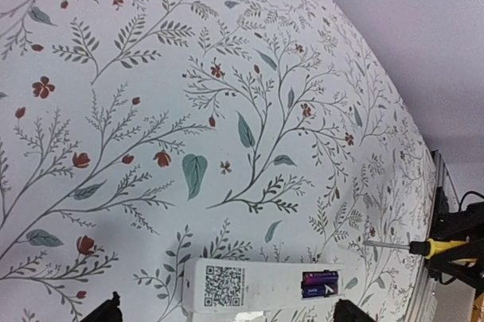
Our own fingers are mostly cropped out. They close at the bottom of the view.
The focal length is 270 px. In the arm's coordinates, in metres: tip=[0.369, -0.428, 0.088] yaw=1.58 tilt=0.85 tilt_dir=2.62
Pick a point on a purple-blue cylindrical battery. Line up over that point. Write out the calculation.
Purple-blue cylindrical battery: at (329, 277)
Going straight down, the gripper lands at: (163, 288)
Gap right in the picture ≈ 0.137 m
Gap up in the picture ≈ 0.001 m
Picture right, in the arm's axes = (cos(yaw), sin(yaw)) = (cos(1.58), sin(1.58)) = (-0.009, 1.000)
Picture up, in the arm's axes = (-sin(yaw), cos(yaw)) = (-1.000, -0.009)
Move = gap right · picture right + gap up · picture up = 0.137 · (-0.009, 1.000) + 0.001 · (-1.000, -0.009) = (-0.002, 0.137) m
Goal = tip + move = (0.369, -0.428) + (-0.002, 0.137) = (0.367, -0.291) m
Length of the move = √((-0.002)² + 0.137²) = 0.137 m
Lined up already (within 0.02 m)? 0.137 ≥ 0.02, so no
